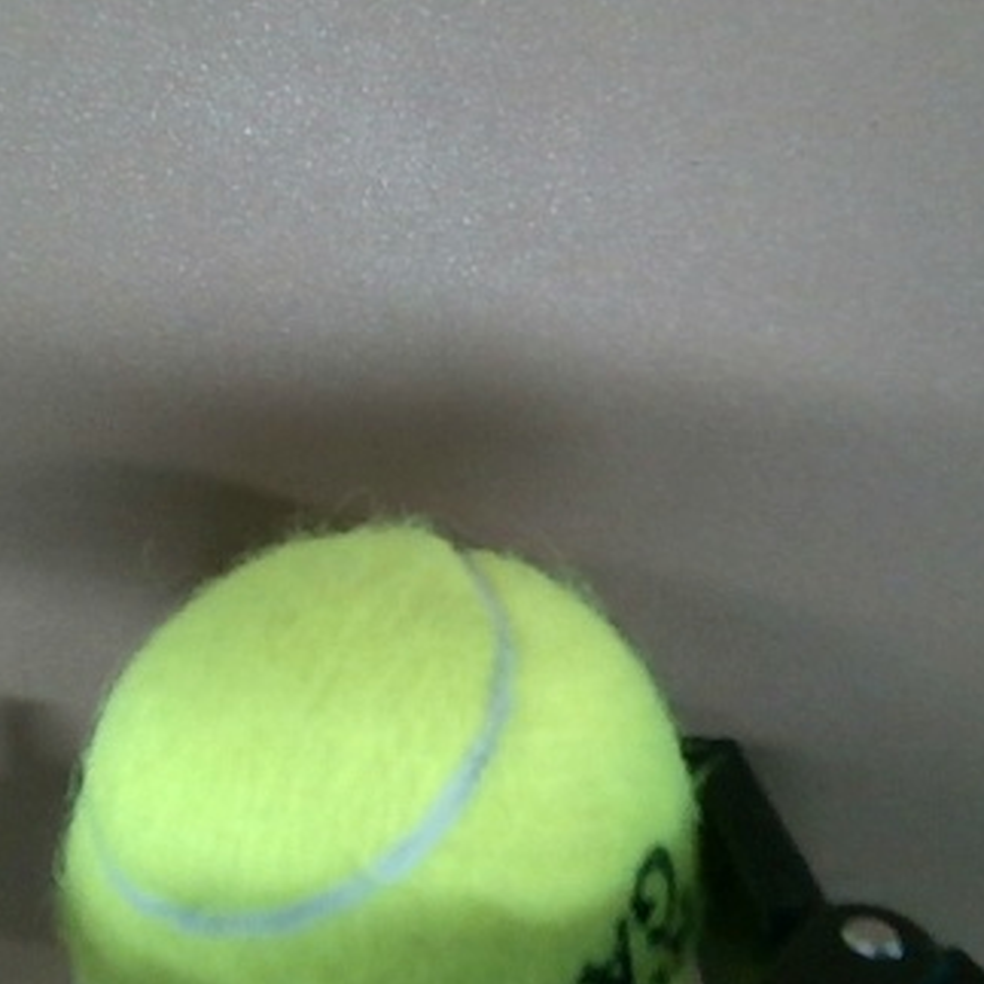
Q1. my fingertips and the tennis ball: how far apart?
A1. 5 cm

